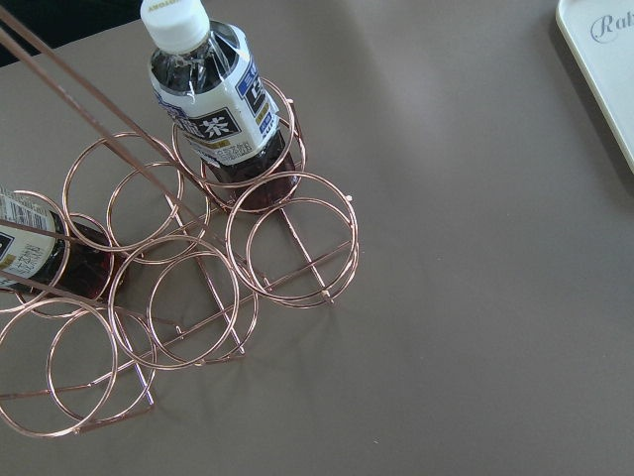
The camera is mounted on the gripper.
the spot at (106, 423) distance from lens	40.0 cm
the spot at (220, 243) vs the spot at (275, 114) closest	The spot at (275, 114)
point-to-point distance the spot at (220, 243)–the spot at (378, 147)	17.4 cm
the spot at (380, 96) camera distance	44.8 cm
